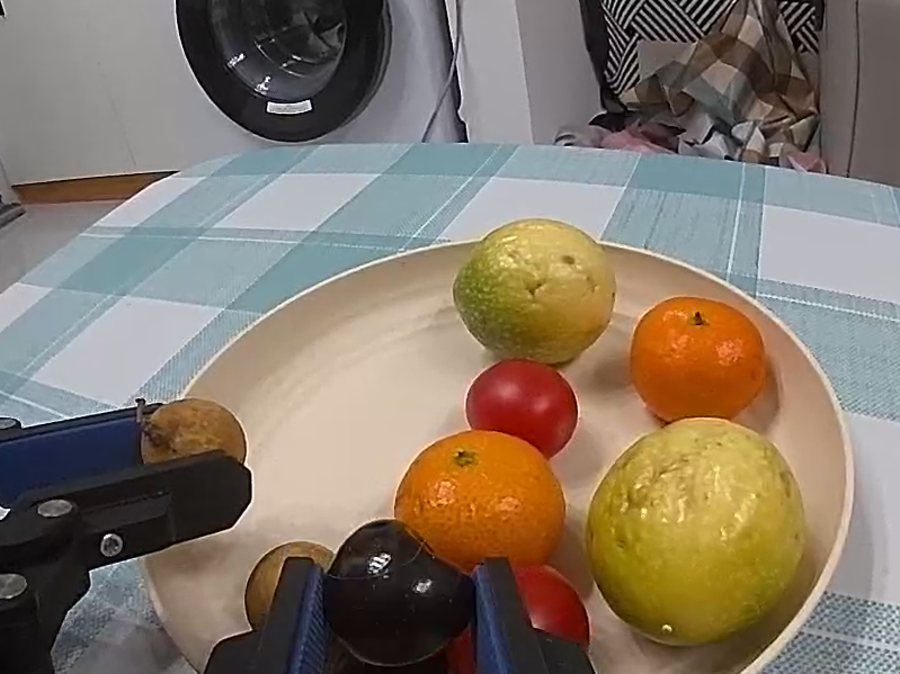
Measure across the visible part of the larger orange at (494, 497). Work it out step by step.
True size ≈ 3.9 cm
Opposite edges: (395, 507), (562, 491)
Apparent size = √((562 − 395)² + (507 − 491)²) = 168 px
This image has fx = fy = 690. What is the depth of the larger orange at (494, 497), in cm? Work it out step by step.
Depth = focal length × true size / apparent size = 690 × 3.9 / 168 = 16.0 cm
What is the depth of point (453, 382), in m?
0.23
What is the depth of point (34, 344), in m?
0.33
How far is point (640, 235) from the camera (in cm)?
29.6
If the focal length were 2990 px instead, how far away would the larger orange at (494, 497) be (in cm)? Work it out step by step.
Depth = focal length × true size / apparent size = 2990 × 3.9 / 168 = 69.4 cm
